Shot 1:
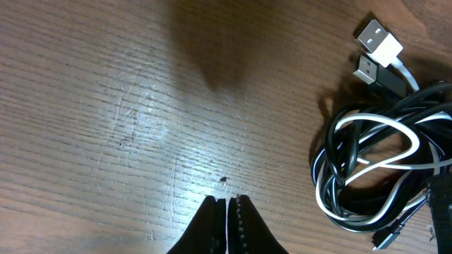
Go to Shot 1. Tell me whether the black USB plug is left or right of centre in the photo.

Right

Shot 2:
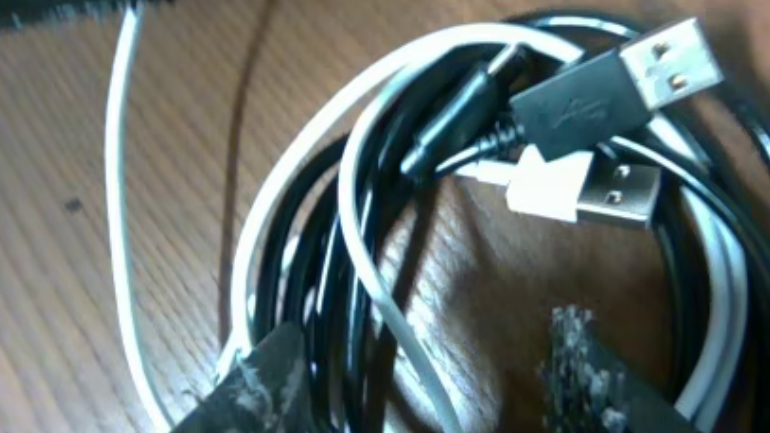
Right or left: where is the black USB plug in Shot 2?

Right

